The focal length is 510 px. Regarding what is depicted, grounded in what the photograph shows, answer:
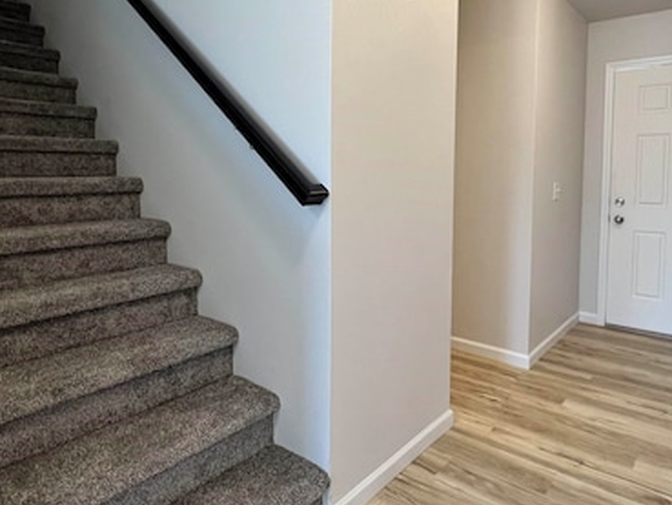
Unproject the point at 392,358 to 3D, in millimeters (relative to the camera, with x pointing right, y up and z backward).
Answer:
(222, -393, -1987)

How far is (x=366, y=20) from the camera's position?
5.33 feet

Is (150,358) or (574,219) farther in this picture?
(574,219)

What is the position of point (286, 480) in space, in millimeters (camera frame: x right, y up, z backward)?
(-151, -718, -1732)

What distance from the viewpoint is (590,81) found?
355 centimetres

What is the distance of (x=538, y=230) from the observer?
119 inches

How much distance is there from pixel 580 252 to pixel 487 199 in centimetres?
116

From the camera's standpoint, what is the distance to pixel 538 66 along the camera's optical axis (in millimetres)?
2809

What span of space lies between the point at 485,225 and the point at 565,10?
5.00ft

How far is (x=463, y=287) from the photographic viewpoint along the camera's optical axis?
3278mm

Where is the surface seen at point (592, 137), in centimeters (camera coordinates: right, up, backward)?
(192, 86, -360)

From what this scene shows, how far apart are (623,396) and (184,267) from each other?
7.58ft

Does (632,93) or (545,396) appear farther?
(632,93)

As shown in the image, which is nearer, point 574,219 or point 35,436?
point 35,436

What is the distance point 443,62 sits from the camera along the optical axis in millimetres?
2029

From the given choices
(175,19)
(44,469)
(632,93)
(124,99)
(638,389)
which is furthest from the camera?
(632,93)

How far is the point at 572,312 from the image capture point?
375 cm

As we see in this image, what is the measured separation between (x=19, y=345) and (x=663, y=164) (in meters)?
3.79

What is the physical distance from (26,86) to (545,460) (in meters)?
2.96

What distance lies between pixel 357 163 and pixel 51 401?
1.13 metres

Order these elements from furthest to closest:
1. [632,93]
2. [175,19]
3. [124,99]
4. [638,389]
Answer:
[632,93] > [638,389] > [124,99] > [175,19]

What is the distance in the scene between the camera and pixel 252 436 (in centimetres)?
185

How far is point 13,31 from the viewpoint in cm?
281
